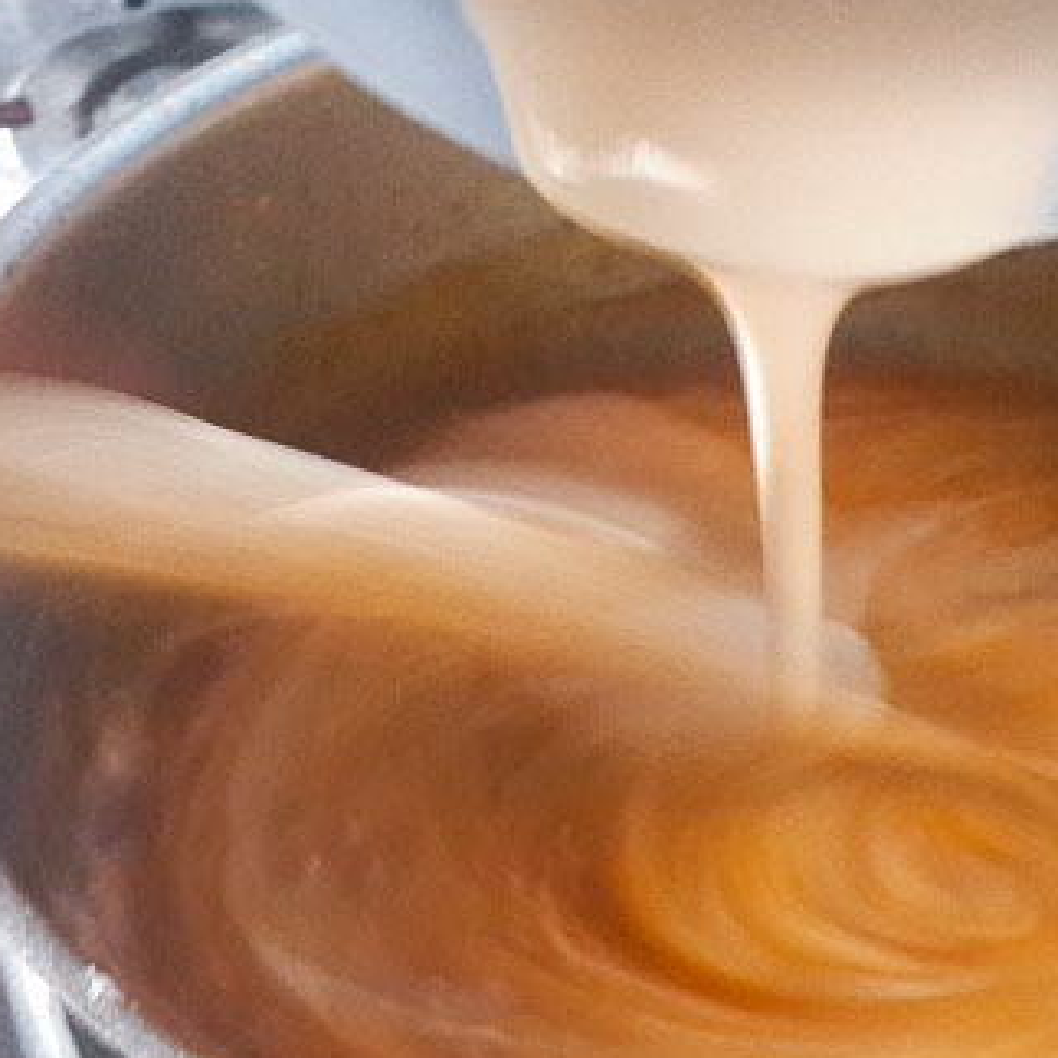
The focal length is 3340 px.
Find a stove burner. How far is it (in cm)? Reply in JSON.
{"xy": [122, 70], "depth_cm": 55.9}
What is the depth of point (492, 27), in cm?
43.5
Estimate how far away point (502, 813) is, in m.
0.53
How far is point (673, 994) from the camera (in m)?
0.49
